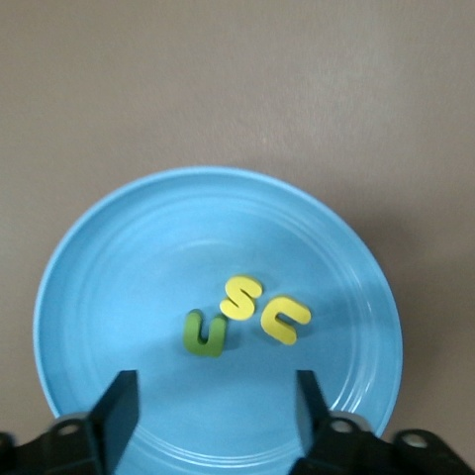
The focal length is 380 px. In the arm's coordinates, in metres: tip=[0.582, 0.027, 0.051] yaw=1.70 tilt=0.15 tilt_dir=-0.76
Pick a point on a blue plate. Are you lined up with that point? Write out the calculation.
Blue plate: at (120, 257)
Spot straight below the gripper: (234, 332)
Error right in the picture ≈ -0.064 m
Error up in the picture ≈ 0.044 m
Picture right, in the arm's axes = (cos(yaw), sin(yaw)) = (cos(1.70), sin(1.70)) = (-0.129, 0.992)
Picture up, in the arm's axes = (-sin(yaw), cos(yaw)) = (-0.992, -0.129)
Move = error right · picture right + error up · picture up = -0.064 · (-0.129, 0.992) + 0.044 · (-0.992, -0.129) = (-0.035, -0.069) m
New position = tip + move = (0.582, 0.027) + (-0.035, -0.069) = (0.547, -0.042) m
Distance to move = √((-0.035)² + (-0.069)²) = 0.077 m
Lined up (within 0.02 m)? 0.077 ≥ 0.02, so no
